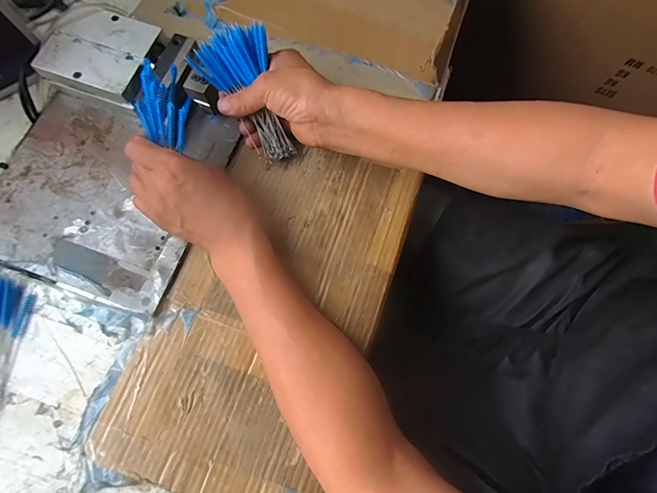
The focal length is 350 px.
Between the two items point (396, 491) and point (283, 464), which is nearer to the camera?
point (396, 491)

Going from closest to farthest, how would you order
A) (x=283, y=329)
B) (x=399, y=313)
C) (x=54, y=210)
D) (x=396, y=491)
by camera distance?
(x=396, y=491) → (x=283, y=329) → (x=54, y=210) → (x=399, y=313)

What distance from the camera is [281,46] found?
0.452 metres

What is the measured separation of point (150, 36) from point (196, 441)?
1.408 feet

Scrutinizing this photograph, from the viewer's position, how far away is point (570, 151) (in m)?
0.281

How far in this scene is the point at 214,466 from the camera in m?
0.321

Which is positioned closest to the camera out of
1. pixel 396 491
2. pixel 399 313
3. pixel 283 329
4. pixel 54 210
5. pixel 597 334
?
pixel 396 491

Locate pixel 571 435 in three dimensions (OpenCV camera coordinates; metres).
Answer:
(0.193, 0.150, 0.279)

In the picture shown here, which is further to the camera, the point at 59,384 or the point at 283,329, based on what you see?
the point at 59,384

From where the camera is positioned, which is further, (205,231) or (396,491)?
(205,231)

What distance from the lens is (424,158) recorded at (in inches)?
13.24

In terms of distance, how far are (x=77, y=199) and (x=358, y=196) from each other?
1.007 feet

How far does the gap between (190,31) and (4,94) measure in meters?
0.237

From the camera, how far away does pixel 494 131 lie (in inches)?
11.56

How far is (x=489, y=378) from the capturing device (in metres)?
0.439

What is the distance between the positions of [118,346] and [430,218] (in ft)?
1.257

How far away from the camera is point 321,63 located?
44.3 centimetres

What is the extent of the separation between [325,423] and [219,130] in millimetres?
328

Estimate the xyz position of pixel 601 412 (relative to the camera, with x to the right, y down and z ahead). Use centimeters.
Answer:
(20.5, 12.4, 26.3)

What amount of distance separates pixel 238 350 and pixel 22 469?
0.710 ft

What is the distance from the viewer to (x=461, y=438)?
408mm

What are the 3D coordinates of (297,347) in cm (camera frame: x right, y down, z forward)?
(-2.6, 8.5, 29.4)

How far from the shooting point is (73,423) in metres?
0.332
